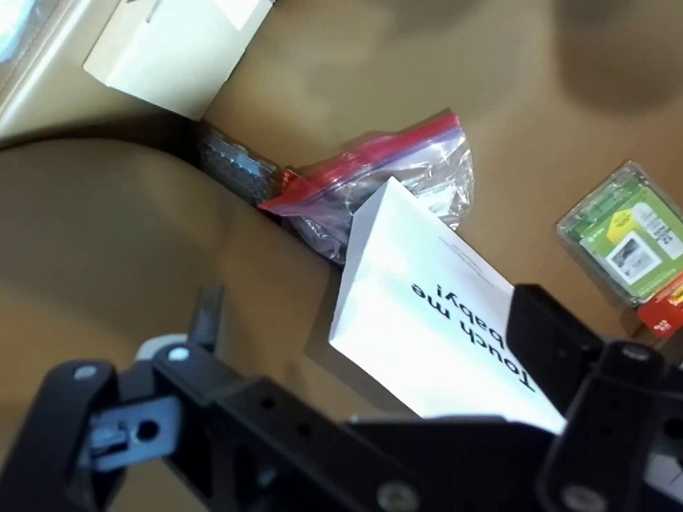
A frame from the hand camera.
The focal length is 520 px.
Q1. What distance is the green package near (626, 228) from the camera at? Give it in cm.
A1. around 52.4cm

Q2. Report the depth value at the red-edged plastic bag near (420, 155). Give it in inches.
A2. around 21.9in

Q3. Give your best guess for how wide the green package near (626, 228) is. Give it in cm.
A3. around 12.1cm

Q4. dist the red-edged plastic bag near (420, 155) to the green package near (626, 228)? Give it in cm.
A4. around 21.5cm

